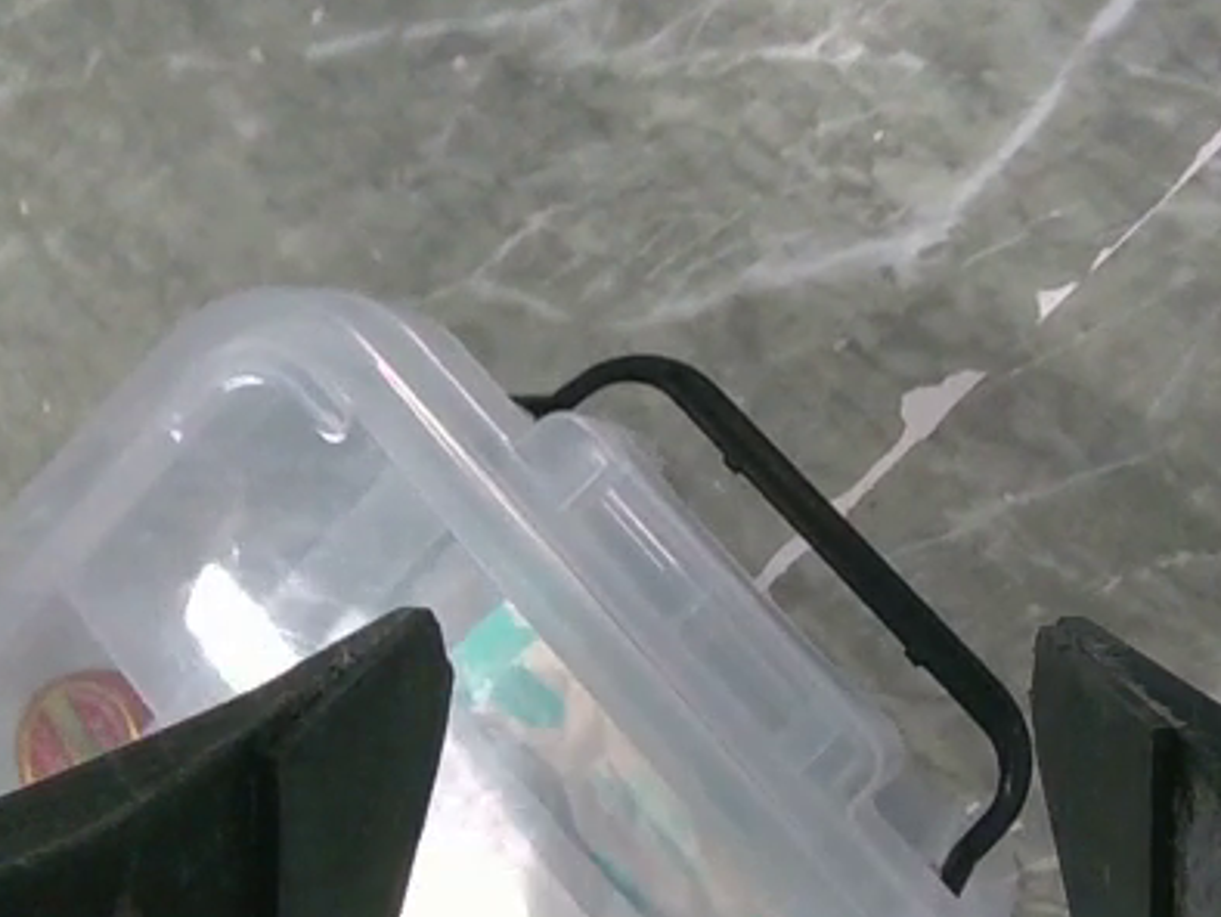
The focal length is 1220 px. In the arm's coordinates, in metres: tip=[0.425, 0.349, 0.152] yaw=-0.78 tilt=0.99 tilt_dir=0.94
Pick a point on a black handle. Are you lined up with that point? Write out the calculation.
Black handle: at (931, 645)
Spot straight below the gripper: (909, 611)
Gap right in the picture ≈ 0.006 m
Gap up in the picture ≈ -0.009 m
Picture right, in the arm's axes = (cos(yaw), sin(yaw)) = (cos(-0.78), sin(-0.78)) = (0.711, -0.703)
Picture up, in the arm's axes = (-sin(yaw), cos(yaw)) = (0.703, 0.711)
Move = gap right × picture right + gap up × picture up = 0.006 × (0.711, -0.703) + (-0.009) × (0.703, 0.711) = (-0.002, -0.011) m
Goal = tip + move = (0.425, 0.349) + (-0.002, -0.011) = (0.423, 0.338) m
Length of the move = √((-0.002)² + (-0.011)²) = 0.011 m
Lined up (within 0.02 m)? 0.011 < 0.02, so yes
